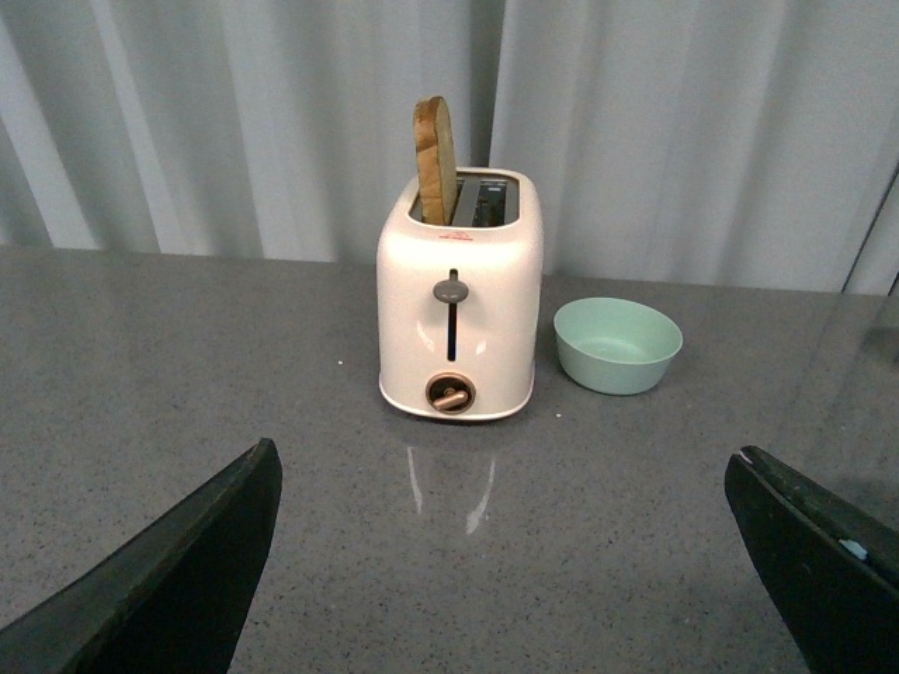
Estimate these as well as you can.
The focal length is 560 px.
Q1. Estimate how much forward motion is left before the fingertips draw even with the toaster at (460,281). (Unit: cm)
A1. about 28 cm

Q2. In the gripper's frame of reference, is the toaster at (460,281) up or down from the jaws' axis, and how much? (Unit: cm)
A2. down: 9 cm

